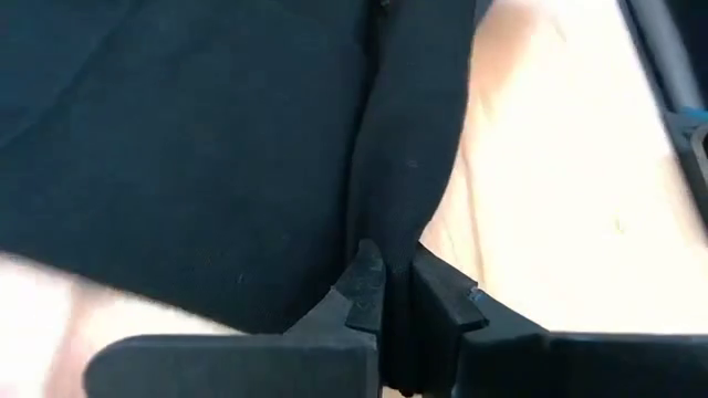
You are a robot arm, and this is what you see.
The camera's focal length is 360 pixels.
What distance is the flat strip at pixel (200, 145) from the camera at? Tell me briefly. Roughly 10.9 cm.
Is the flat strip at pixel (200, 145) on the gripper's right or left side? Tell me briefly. It's left for the flat strip at pixel (200, 145).
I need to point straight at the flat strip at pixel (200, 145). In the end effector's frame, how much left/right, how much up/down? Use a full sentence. It's 5.8 cm to the left and 3.5 cm up in the gripper's frame.
